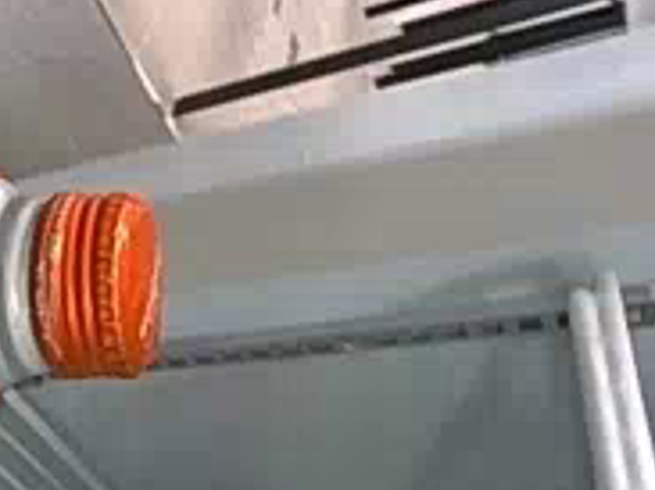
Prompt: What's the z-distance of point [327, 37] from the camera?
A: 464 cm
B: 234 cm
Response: B

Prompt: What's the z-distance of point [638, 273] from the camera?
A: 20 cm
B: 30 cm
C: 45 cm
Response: B

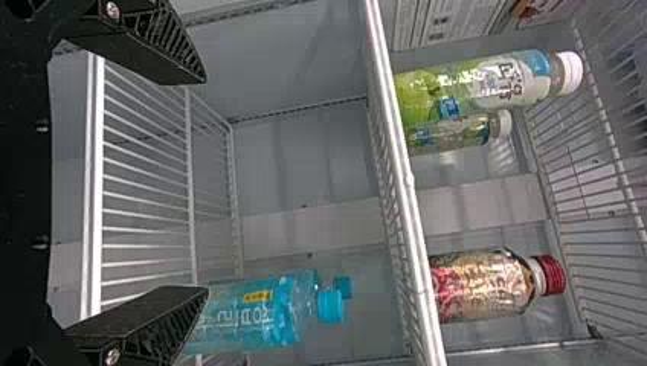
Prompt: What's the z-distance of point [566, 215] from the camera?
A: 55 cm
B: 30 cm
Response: A

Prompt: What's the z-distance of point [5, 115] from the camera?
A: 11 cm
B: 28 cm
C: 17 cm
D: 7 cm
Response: D

